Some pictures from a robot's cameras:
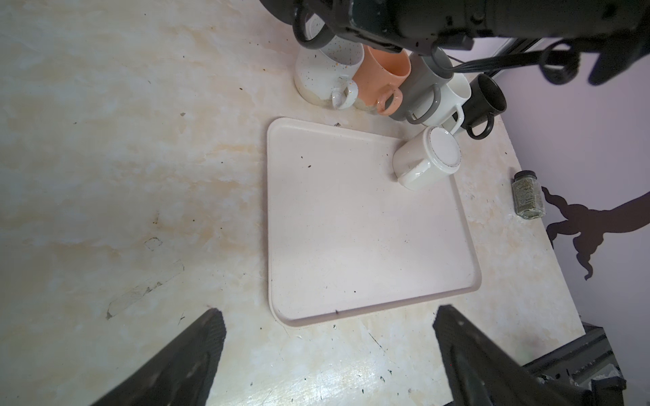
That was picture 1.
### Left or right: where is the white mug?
Right

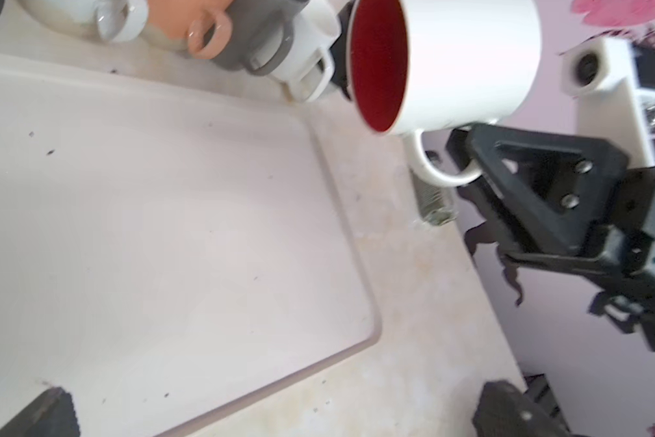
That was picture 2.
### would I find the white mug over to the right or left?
Right

